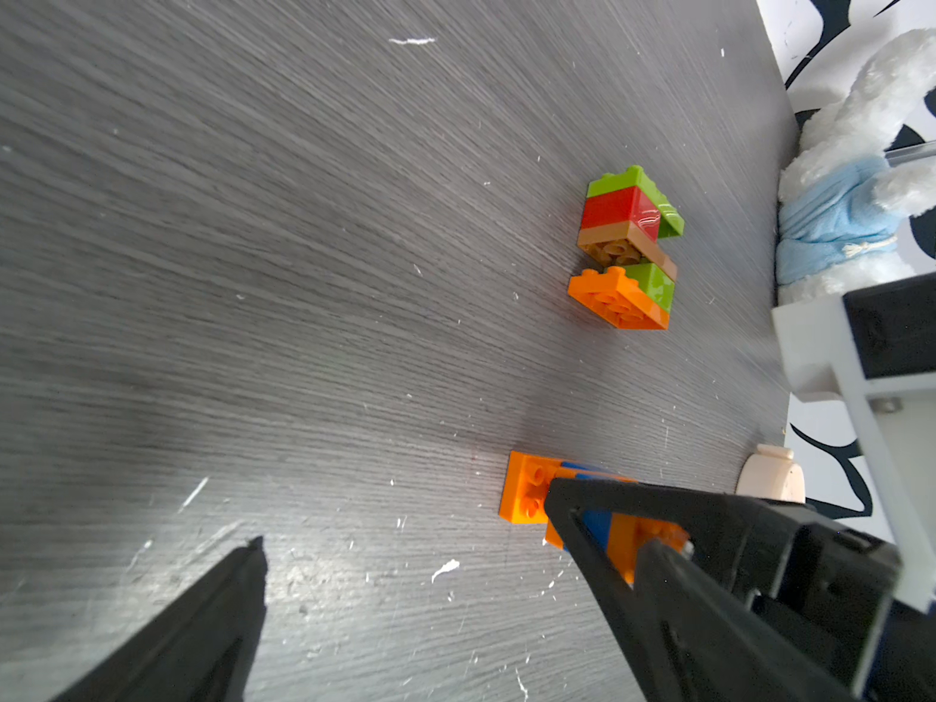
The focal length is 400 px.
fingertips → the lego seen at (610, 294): 17.6 centimeters.
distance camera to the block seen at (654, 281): 23.4 centimeters.
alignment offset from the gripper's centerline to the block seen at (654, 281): 12.3 centimeters right / 1.3 centimeters up.
